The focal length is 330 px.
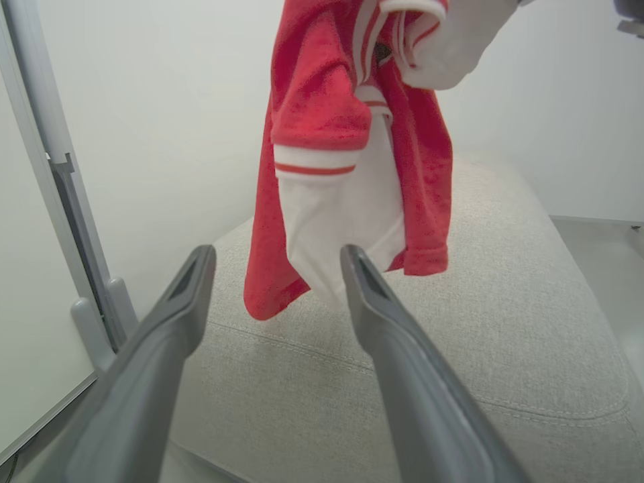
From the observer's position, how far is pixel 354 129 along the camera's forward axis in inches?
5.70

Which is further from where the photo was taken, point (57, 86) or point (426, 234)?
point (57, 86)

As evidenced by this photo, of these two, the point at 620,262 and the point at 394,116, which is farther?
the point at 620,262

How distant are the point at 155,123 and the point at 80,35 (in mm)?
213

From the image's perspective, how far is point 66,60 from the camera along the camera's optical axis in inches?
19.42

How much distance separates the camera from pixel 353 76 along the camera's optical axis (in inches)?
5.97

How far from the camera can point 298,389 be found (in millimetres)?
332

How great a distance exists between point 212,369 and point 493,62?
1.204 metres

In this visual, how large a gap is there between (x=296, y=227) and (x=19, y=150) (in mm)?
558

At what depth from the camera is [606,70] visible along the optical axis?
1.028m

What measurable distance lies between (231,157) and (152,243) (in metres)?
0.386

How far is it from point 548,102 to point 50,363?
1490 millimetres

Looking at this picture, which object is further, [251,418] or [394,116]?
[251,418]

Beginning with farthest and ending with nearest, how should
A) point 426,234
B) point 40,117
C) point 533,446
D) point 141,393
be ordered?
point 40,117 > point 533,446 > point 426,234 > point 141,393

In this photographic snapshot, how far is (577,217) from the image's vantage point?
4.089 feet

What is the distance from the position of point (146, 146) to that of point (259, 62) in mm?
565

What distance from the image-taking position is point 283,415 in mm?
344

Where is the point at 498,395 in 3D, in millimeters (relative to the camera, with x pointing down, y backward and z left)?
(126, -286, -144)

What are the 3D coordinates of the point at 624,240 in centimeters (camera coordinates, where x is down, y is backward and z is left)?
(-0.4, -115.6, -100.0)

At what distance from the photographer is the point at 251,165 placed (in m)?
1.092

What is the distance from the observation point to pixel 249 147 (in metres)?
1.085

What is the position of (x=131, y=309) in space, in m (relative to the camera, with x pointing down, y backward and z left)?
(0.153, -0.702, 0.424)

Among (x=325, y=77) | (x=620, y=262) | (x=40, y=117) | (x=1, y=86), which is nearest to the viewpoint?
(x=325, y=77)
